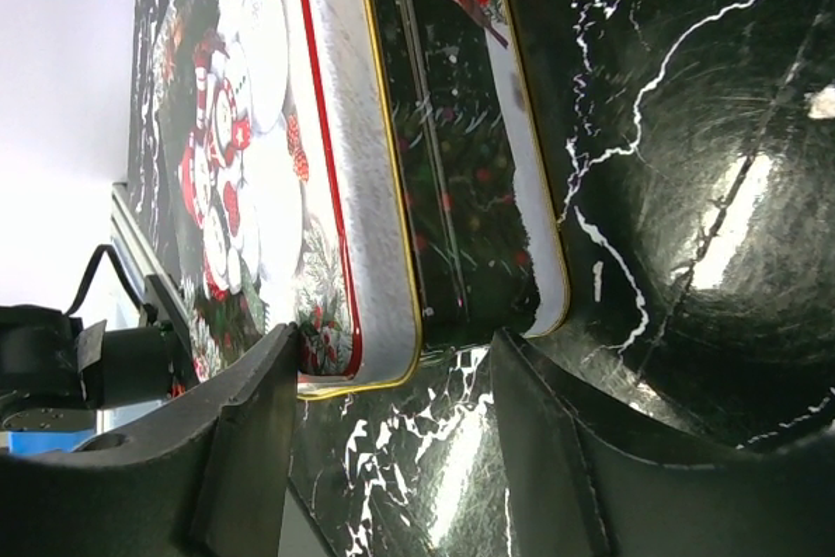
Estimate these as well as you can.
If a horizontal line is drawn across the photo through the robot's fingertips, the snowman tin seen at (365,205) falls above it.
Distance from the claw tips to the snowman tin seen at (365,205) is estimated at 39 mm.
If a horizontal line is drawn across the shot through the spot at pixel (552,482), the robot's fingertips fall above it.
